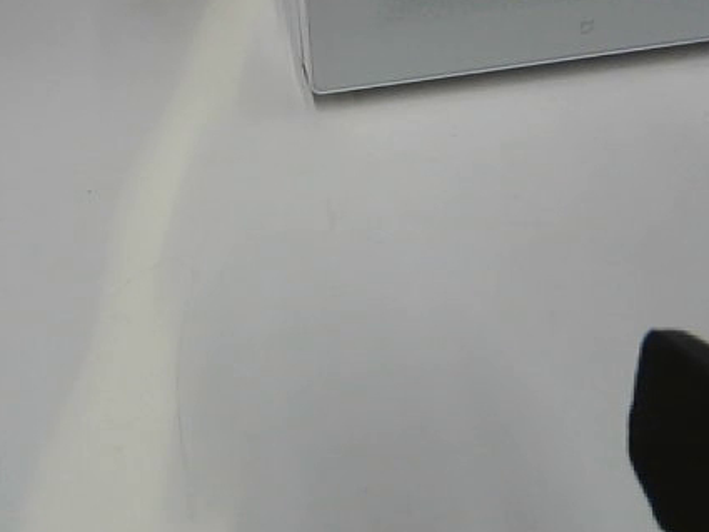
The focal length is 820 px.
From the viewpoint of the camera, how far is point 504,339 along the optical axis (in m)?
0.42

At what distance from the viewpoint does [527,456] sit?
0.38m

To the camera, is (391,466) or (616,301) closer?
(391,466)

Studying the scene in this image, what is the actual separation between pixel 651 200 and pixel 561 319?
0.10 m

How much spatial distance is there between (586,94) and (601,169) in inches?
2.71

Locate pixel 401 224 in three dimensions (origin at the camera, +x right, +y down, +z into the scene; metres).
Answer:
(0.027, -0.024, 0.473)

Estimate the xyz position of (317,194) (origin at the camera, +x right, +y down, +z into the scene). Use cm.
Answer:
(-2.2, -4.3, 49.1)

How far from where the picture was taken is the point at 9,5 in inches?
24.85

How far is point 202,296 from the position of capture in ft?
1.47

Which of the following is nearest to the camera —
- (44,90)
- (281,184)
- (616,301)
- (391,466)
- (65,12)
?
(391,466)

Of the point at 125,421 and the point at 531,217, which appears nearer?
the point at 125,421

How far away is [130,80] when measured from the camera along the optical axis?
22.30 inches

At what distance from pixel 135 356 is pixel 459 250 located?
0.602ft

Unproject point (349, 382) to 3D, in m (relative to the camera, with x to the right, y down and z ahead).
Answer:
(-0.003, 0.058, 0.410)

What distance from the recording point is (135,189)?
499mm

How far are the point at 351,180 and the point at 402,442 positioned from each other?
173 millimetres

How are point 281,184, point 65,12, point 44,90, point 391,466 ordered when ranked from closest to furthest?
point 391,466 < point 281,184 < point 44,90 < point 65,12

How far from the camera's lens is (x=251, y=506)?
14.64 inches

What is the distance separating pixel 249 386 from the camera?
0.41m

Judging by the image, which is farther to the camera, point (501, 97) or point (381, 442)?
point (501, 97)

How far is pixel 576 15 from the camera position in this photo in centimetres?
50.7

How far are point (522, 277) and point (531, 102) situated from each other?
0.473 ft

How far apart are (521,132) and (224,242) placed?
7.78 inches
